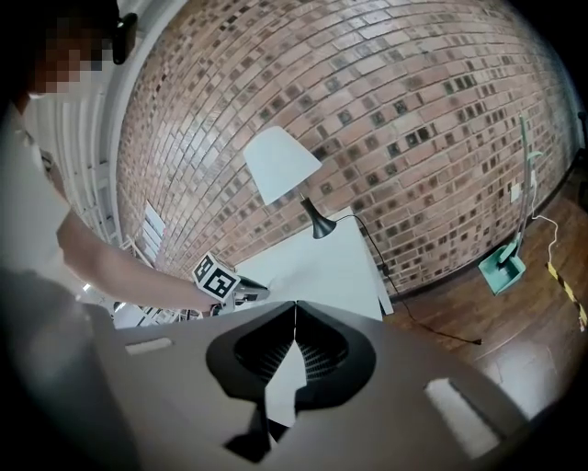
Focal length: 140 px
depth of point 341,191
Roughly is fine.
Point 341,191 sits about 52 cm away.

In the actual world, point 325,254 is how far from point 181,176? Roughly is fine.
88 cm or so.

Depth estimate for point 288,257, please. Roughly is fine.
Its depth is about 52 cm.

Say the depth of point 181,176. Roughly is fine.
Close to 64 cm.

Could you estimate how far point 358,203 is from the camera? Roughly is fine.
It's about 52 cm away.

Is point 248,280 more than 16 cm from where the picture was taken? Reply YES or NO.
YES

